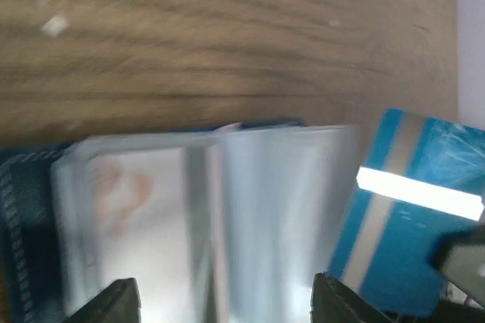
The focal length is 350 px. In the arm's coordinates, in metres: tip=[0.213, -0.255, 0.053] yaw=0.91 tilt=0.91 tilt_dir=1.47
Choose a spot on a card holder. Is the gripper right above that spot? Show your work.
Card holder: pixel (24, 248)
Where the gripper would land: (152, 274)
Error right in the image ≈ -0.037 m
Error up in the image ≈ 0.014 m
Image right, in the arm's axes = (cos(yaw), sin(yaw)) = (cos(0.91), sin(0.91)) = (0.614, 0.790)
Image up, in the arm's axes = (-sin(yaw), cos(yaw)) = (-0.790, 0.614)
Move = error right × image right + error up × image up = -0.037 × (0.614, 0.790) + 0.014 × (-0.790, 0.614) = (-0.034, -0.021) m
Target = tip + move = (0.213, -0.255) + (-0.034, -0.021) = (0.179, -0.276) m
Length of the move = √((-0.034)² + (-0.021)²) = 0.040 m
Lined up (within 0.02 m)? 0.040 ≥ 0.02, so no
